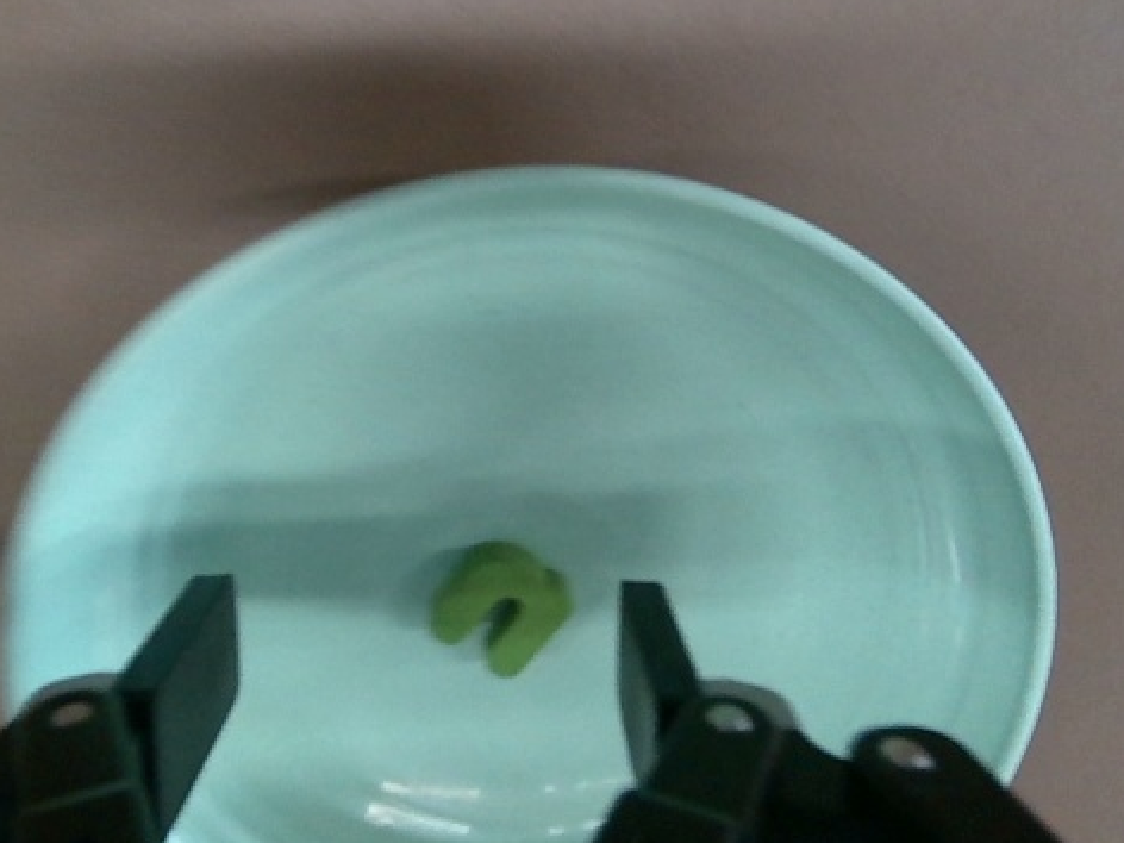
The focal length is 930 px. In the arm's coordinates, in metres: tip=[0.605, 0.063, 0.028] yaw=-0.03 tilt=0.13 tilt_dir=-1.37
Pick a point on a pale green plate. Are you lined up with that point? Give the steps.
Pale green plate: pixel (617, 372)
Where the gripper would land: (436, 541)
Gap right in the picture ≈ 0.037 m
Gap up in the picture ≈ 0.036 m
Picture right, in the arm's axes = (cos(yaw), sin(yaw)) = (cos(-0.03), sin(-0.03)) = (1.000, -0.030)
Picture up, in the arm's axes = (-sin(yaw), cos(yaw)) = (0.030, 1.000)
Move = gap right × picture right + gap up × picture up = 0.037 × (1.000, -0.030) + 0.036 × (0.030, 1.000) = (0.038, 0.035) m
Target = tip + move = (0.605, 0.063) + (0.038, 0.035) = (0.643, 0.098) m
Length of the move = √(0.038² + 0.035²) = 0.052 m
Lined up (within 0.02 m)? 0.052 ≥ 0.02, so no
